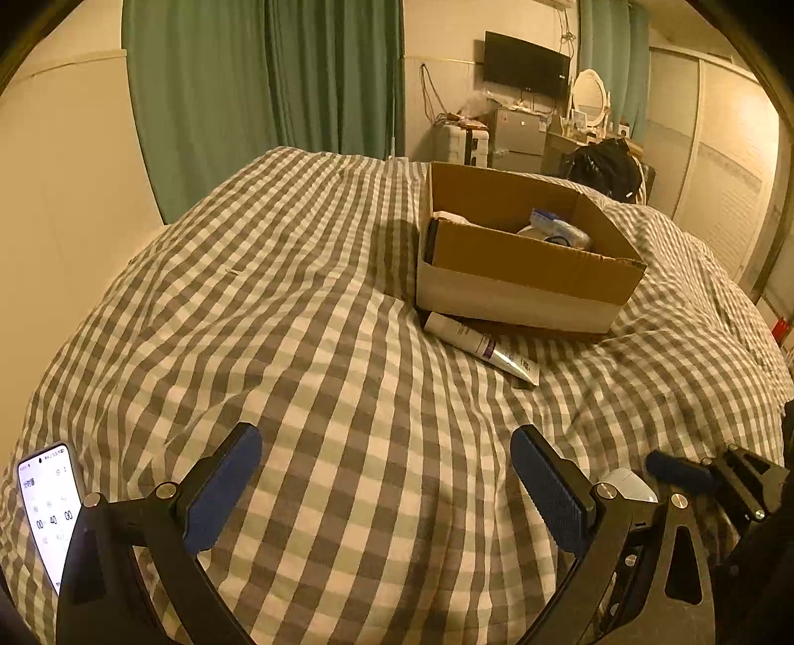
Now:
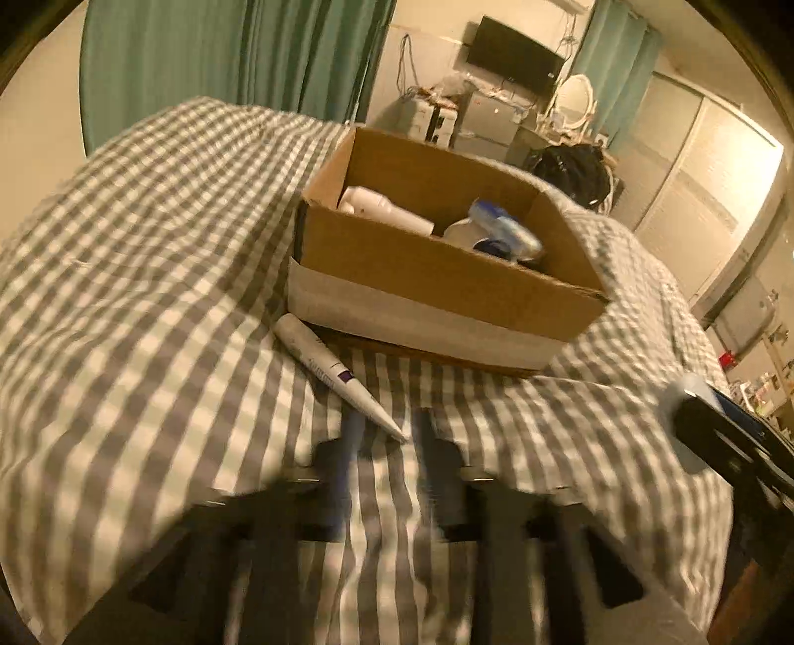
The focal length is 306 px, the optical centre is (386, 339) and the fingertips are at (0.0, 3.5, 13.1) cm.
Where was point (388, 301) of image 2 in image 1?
[491, 286]
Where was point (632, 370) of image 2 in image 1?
[673, 317]
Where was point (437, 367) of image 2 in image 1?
[529, 339]
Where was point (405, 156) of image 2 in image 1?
[470, 181]
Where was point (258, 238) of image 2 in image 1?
[377, 256]
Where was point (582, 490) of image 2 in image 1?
[648, 404]
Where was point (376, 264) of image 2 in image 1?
[481, 259]
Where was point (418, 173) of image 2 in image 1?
[484, 194]
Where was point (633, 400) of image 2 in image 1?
[676, 337]
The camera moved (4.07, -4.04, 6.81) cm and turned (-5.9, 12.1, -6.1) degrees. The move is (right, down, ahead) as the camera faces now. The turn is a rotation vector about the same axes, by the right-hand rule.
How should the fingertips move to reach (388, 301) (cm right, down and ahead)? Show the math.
Same point in image 1: (491, 286)
Lens distortion: too large to triangulate
Estimated depth ≈ 17.9 cm
Right of the camera = (x − centre x) × depth ÷ focal length = (388 − 386) × 17.9 ÷ 306 = 0.1 cm
Down from the camera = (y − centre y) × depth ÷ focal length = (301 − 339) × 17.9 ÷ 306 = -2.2 cm
From the fingertips = (right, down, depth) − fingertips = (0.1, -2.2, 17.9) − (0.0, 3.5, 13.1) = (0.1, -5.7, 4.8) cm
Between the fingers? no
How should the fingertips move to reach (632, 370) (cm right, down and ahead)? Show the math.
Same point in image 1: (673, 317)
Lens distortion: too large to triangulate
Estimated depth ≈ 19.6 cm
Right of the camera ≈ 21.0 cm
Down from the camera ≈ 2.6 cm
From the fingertips = (right, down, depth) − fingertips = (21.0, 2.6, 19.6) − (0.0, 3.5, 13.1) = (21.0, -0.9, 6.5) cm
Between the fingers? no
